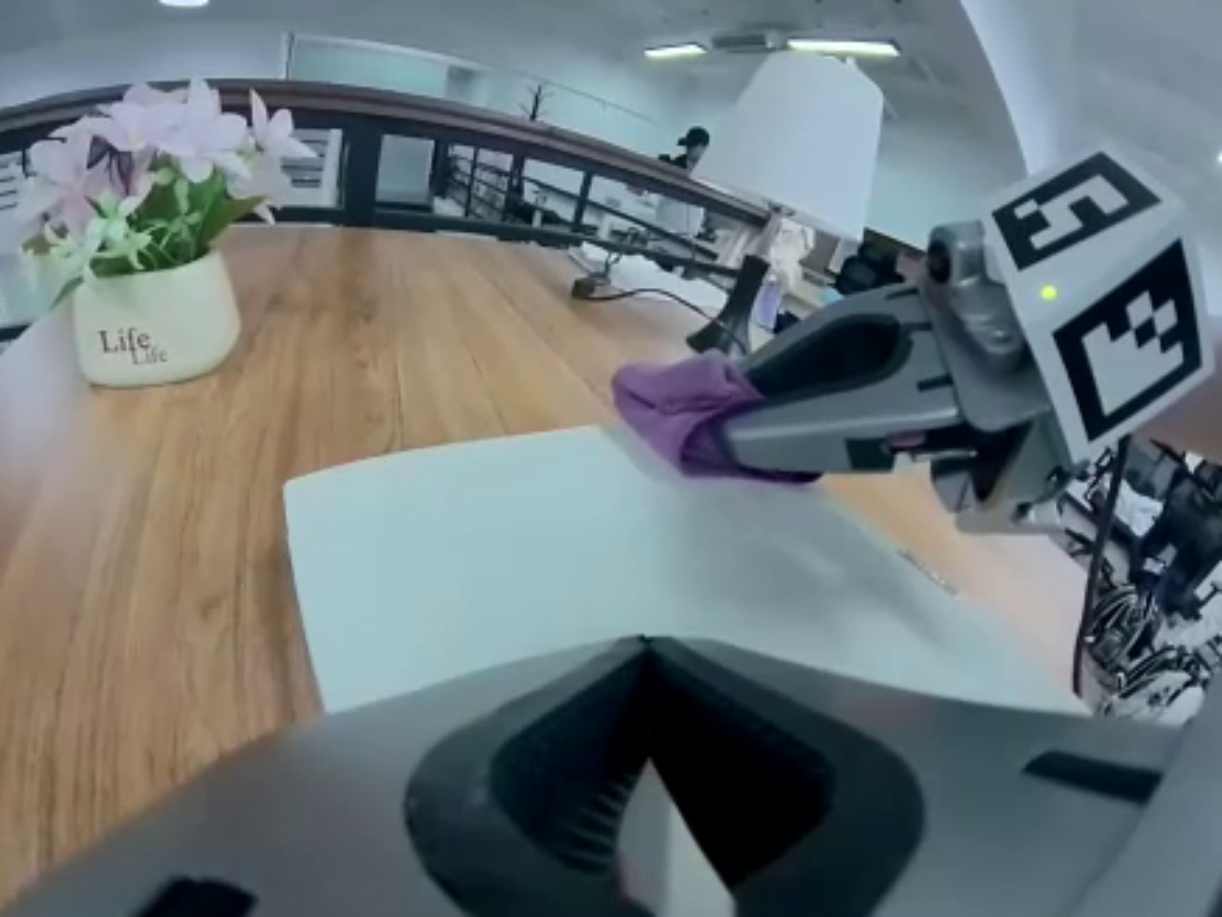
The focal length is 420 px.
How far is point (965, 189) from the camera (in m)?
3.349
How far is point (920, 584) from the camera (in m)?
0.179
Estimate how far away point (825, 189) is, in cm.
39.0
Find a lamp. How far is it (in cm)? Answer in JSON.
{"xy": [797, 144], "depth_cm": 37.5}
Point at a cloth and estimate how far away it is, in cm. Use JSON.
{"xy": [674, 402], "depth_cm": 19.4}
